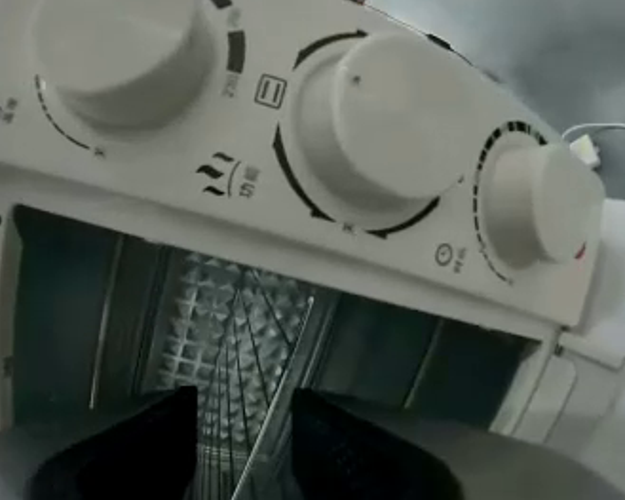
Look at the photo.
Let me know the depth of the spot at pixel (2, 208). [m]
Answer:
Depth: 0.050 meters.
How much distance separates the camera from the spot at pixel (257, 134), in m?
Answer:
About 0.064 meters from the camera.
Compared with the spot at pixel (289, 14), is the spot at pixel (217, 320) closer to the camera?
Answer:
No.
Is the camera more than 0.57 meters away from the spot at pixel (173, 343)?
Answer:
No.
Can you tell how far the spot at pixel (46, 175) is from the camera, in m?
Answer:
Its depth is about 0.051 meters.
